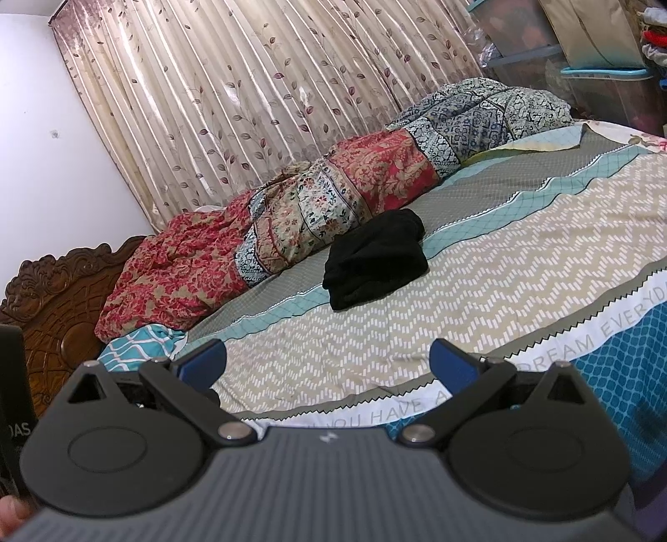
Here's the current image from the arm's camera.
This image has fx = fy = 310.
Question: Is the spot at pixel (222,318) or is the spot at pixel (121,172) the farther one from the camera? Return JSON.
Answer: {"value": "spot at pixel (121,172)"}

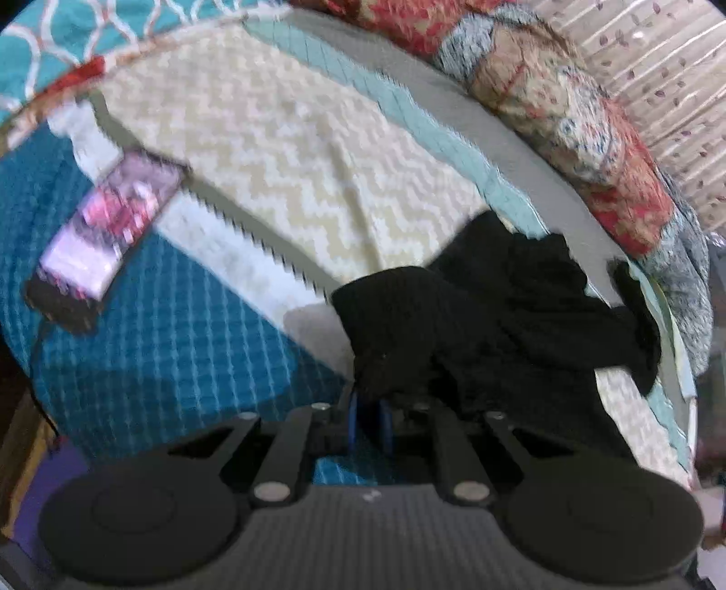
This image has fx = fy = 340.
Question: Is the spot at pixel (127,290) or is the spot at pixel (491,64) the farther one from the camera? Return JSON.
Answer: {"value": "spot at pixel (491,64)"}

